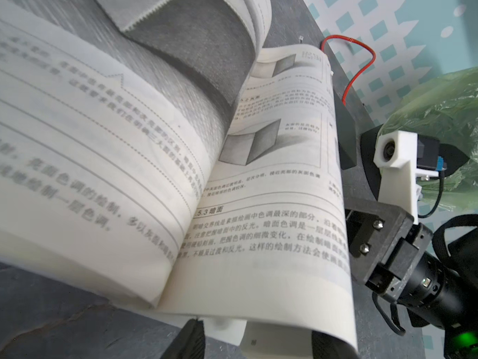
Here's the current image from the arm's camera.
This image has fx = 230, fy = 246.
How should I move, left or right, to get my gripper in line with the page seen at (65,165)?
left
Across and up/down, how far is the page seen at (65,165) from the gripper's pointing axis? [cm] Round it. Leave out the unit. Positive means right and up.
-7, 6
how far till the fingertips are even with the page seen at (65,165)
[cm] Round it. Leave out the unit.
2
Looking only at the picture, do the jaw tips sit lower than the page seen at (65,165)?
yes
